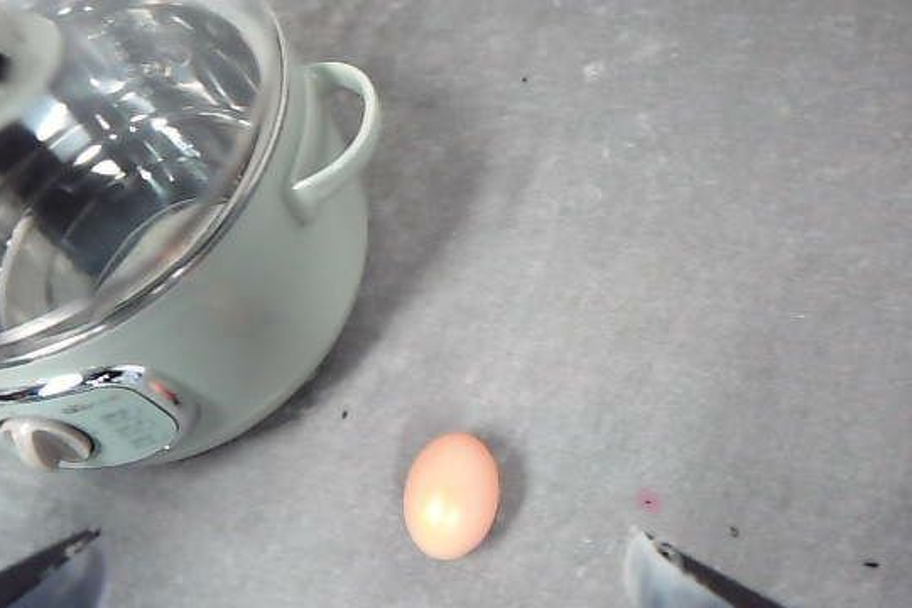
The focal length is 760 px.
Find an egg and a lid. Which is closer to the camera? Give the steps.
Egg: pixel (451, 482), depth ≈ 33.7 cm
Lid: pixel (12, 211), depth ≈ 42.0 cm
Compare the depths: 33.7 < 42.0
Answer: egg
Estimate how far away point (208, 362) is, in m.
0.336
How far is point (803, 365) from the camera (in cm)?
35.1
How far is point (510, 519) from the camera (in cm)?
36.0
